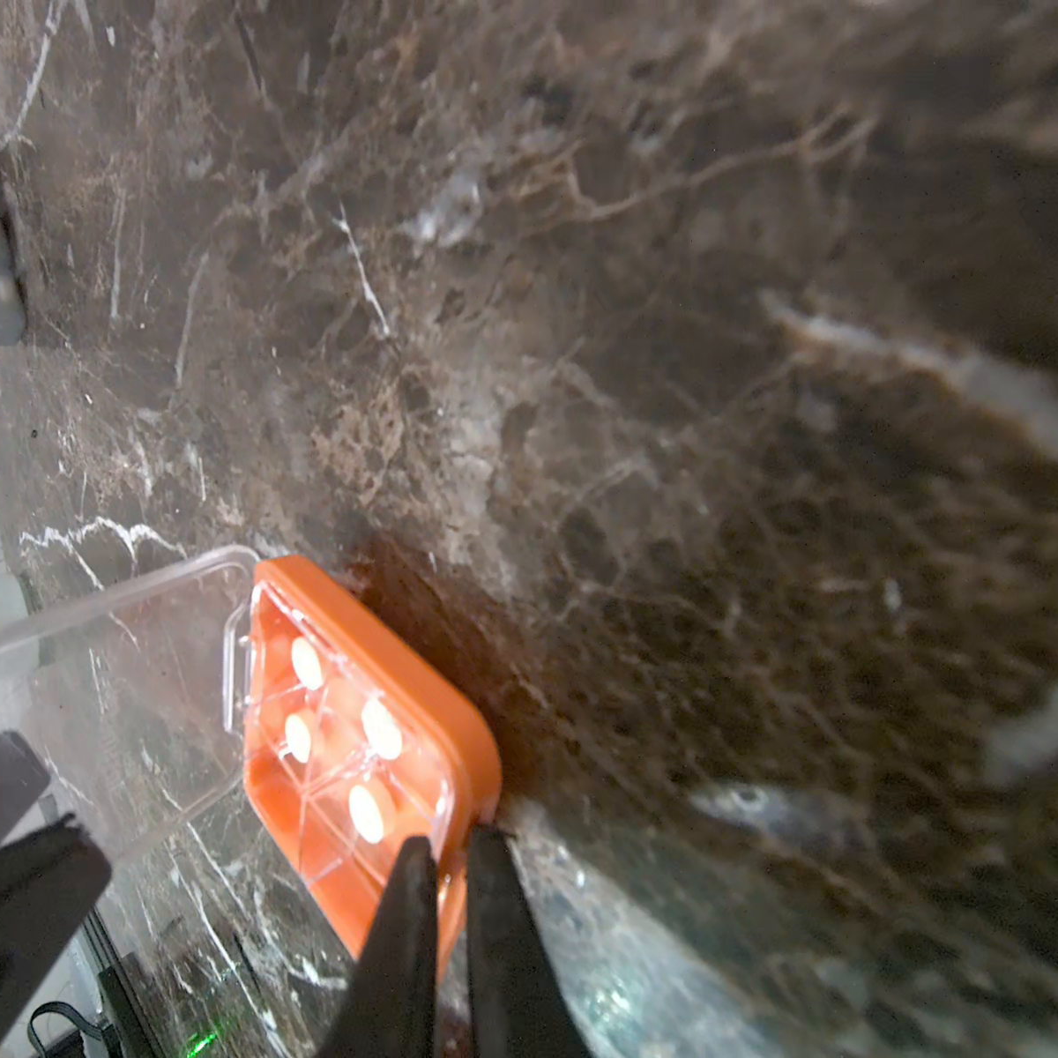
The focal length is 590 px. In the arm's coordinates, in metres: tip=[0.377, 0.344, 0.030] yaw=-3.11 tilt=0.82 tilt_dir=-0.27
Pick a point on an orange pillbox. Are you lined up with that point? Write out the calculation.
Orange pillbox: pixel (368, 747)
Going straight down, the gripper lands at: (455, 862)
Offset right in the picture ≈ -0.032 m
Offset up in the picture ≈ 0.002 m
Picture right, in the arm's axes = (cos(yaw), sin(yaw)) = (cos(-3.11), sin(-3.11)) = (-1.000, -0.032)
Picture up, in the arm's axes = (-sin(yaw), cos(yaw)) = (0.032, -1.000)
Move = offset right × picture right + offset up × picture up = -0.032 × (-1.000, -0.032) + 0.002 × (0.032, -1.000) = (0.032, -0.001) m
New position = tip + move = (0.377, 0.344) + (0.032, -0.001) = (0.409, 0.343) m
Length of the move = √(0.032² + (-0.001)²) = 0.032 m
Lined up (within 0.02 m)? 0.032 ≥ 0.02, so no
